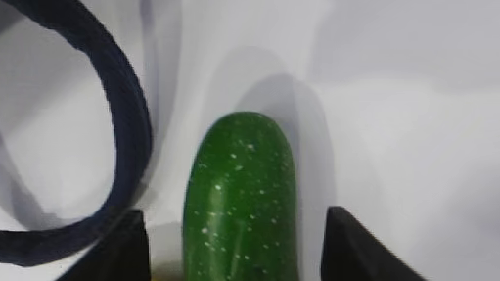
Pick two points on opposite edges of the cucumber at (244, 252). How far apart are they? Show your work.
True size ≈ 4.1 cm
Edge pixels: (183, 253), (297, 252)
Size in the image = √((297 - 183)² + (253 - 252)²) = 114 px
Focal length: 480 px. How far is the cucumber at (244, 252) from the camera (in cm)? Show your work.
Distance from the camera = focal length × true size / size in the image = 480 × 4.1 / 114 = 17.3 cm
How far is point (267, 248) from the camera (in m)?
0.164
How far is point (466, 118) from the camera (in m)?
0.191
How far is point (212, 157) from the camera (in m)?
0.168
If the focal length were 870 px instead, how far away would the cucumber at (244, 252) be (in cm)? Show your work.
Distance from the camera = focal length × true size / size in the image = 870 × 4.1 / 114 = 31.3 cm
